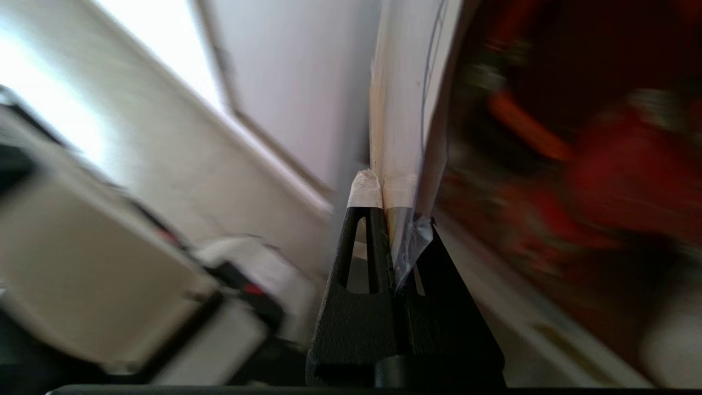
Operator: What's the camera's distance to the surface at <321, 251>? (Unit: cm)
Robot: Around 136.1cm
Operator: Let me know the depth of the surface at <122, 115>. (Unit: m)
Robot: Around 1.507m
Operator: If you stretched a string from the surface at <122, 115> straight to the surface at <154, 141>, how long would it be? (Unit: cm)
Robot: Around 19.9cm
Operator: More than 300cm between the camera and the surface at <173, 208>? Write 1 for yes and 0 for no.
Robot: 0
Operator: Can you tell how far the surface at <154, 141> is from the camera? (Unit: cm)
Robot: Around 147.2cm
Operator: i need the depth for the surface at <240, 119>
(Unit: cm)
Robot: Around 133.8cm
